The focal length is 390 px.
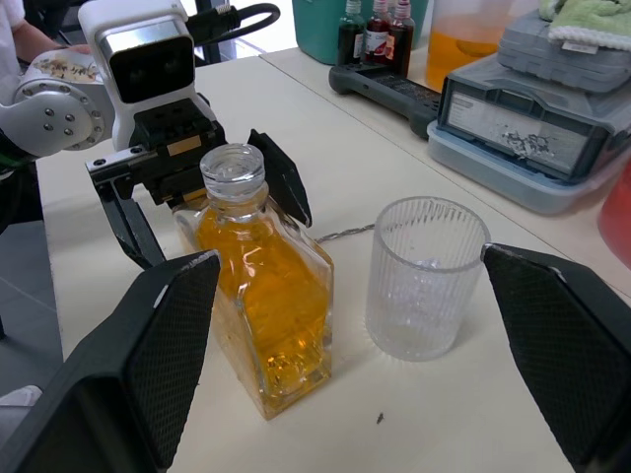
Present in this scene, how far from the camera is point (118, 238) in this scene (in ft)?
0.591

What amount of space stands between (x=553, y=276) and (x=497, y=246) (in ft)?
0.082

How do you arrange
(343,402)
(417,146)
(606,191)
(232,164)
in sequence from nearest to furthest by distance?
1. (232,164)
2. (343,402)
3. (606,191)
4. (417,146)

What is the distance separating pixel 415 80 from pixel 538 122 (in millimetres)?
302

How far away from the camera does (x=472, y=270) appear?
8.33 inches

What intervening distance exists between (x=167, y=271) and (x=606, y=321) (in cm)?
7.9

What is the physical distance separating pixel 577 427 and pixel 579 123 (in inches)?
13.66

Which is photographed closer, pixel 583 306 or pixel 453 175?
pixel 583 306

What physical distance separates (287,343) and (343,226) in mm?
193

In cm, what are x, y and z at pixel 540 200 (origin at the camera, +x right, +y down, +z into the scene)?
(21.3, -3.0, 36.5)

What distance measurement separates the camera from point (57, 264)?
0.327 meters

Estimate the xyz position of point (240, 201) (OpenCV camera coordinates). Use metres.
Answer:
(-0.032, -0.013, 0.165)

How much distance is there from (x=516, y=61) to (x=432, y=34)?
20.1 centimetres

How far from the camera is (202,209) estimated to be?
8.04 inches

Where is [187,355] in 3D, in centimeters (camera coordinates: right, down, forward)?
(-2.6, 2.5, 7.9)

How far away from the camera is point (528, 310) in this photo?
8.2 centimetres

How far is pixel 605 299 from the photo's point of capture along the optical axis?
0.222 ft

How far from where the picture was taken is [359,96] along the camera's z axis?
0.588m

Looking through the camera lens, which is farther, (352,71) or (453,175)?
(352,71)

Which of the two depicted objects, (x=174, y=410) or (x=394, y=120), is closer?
(x=174, y=410)

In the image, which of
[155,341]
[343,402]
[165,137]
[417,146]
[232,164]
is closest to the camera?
[155,341]

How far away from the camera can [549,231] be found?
363 mm

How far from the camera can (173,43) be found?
0.567 ft
